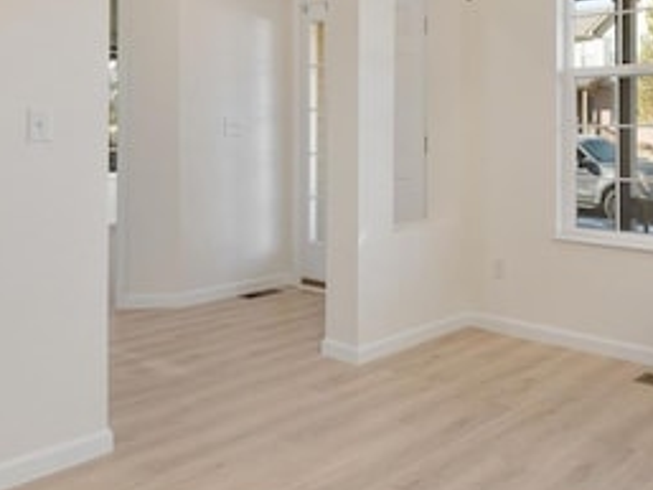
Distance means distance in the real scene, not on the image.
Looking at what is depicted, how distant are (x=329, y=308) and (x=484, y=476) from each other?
1.68 m

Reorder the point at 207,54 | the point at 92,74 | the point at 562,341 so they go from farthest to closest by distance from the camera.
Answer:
the point at 207,54 → the point at 562,341 → the point at 92,74

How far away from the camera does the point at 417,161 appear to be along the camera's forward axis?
4.80 meters

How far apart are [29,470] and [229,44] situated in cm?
337

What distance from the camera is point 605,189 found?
3.96m

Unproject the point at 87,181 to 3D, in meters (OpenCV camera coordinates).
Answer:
(-0.88, -0.27, 3.03)

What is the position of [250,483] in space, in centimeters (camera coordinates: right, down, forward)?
(-23, 82, 284)

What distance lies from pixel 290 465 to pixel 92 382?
2.76 feet

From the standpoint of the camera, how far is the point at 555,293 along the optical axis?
417 centimetres

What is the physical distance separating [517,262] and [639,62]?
1.41m

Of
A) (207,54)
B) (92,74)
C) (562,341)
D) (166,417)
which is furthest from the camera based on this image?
(207,54)

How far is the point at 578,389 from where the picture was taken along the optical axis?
3478 millimetres

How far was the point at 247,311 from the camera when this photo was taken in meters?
5.33

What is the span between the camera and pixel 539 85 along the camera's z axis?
4.02 metres

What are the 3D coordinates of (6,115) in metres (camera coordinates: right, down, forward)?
(-1.09, -0.48, 2.81)

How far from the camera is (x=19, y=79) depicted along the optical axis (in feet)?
9.22

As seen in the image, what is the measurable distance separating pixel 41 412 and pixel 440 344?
2.11 metres

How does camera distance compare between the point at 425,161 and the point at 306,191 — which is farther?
the point at 306,191

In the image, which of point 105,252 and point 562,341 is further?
point 562,341

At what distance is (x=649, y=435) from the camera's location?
294 centimetres

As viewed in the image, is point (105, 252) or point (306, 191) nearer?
point (105, 252)

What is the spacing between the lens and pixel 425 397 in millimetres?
3528

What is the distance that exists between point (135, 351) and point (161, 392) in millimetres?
751
